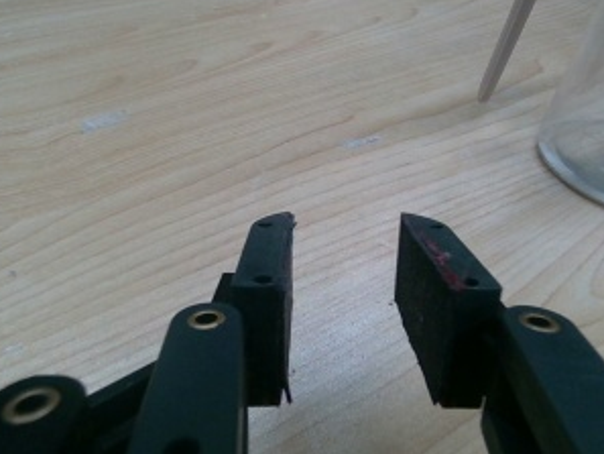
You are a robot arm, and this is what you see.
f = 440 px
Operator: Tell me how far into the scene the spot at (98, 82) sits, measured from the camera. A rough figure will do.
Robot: 24 centimetres from the camera.
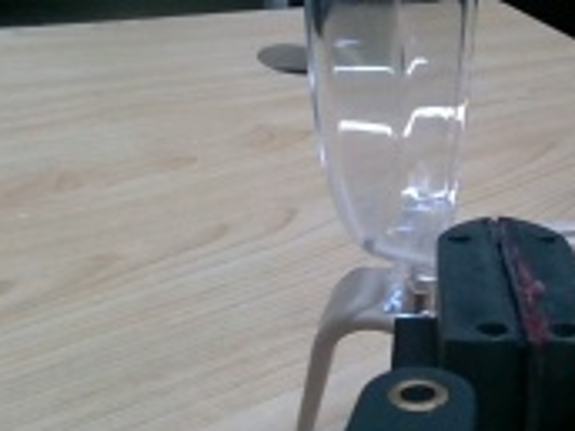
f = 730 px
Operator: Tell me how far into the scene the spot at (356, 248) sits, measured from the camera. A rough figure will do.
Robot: 31 centimetres from the camera.
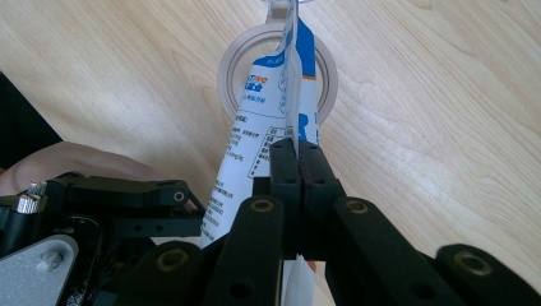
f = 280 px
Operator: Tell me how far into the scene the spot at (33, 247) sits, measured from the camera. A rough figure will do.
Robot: 10 centimetres from the camera.
